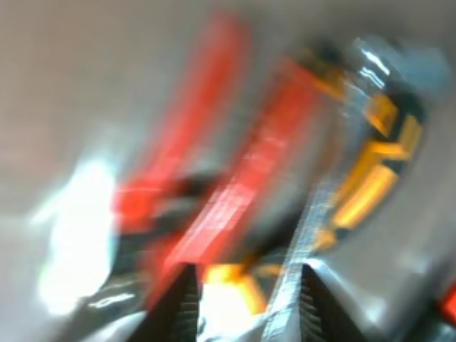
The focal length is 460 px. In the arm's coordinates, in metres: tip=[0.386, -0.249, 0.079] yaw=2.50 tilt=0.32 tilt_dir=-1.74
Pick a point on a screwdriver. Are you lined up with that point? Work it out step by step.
Screwdriver: pixel (438, 334)
Spot straight below the gripper: (282, 178)
Gap right in the picture: about 0.059 m
Gap up in the picture: about -0.054 m
Picture right, in the arm's axes = (cos(yaw), sin(yaw)) = (cos(2.50), sin(2.50)) = (-0.801, 0.598)
Picture up, in the arm's axes = (-sin(yaw), cos(yaw)) = (-0.598, -0.801)
Move = gap right * picture right + gap up * picture up = 0.059 * (-0.801, 0.598) + (-0.054) * (-0.598, -0.801) = (-0.015, 0.079) m
Goal = tip + move = (0.386, -0.249) + (-0.015, 0.079) = (0.371, -0.170) m
Distance to move = sqrt((-0.015)^2 + 0.079^2) = 0.080 m
Lined up (within 0.02 m)? 0.080 >= 0.02, so no
